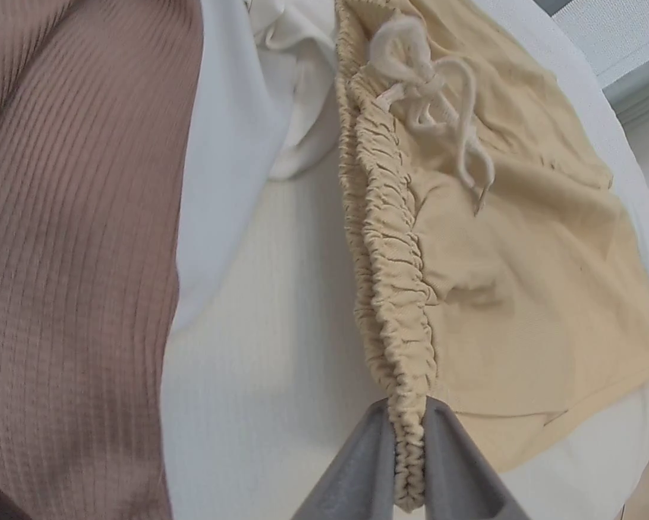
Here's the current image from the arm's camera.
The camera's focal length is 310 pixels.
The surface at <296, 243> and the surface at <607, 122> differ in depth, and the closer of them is the surface at <296, 243>.
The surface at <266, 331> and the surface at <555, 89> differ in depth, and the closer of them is the surface at <266, 331>.
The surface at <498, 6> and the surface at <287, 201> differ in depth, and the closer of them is the surface at <287, 201>.
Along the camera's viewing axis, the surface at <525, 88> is 261 mm out.
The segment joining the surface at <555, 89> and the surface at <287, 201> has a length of 411 mm.
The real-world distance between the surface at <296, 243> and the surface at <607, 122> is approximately 986 mm.
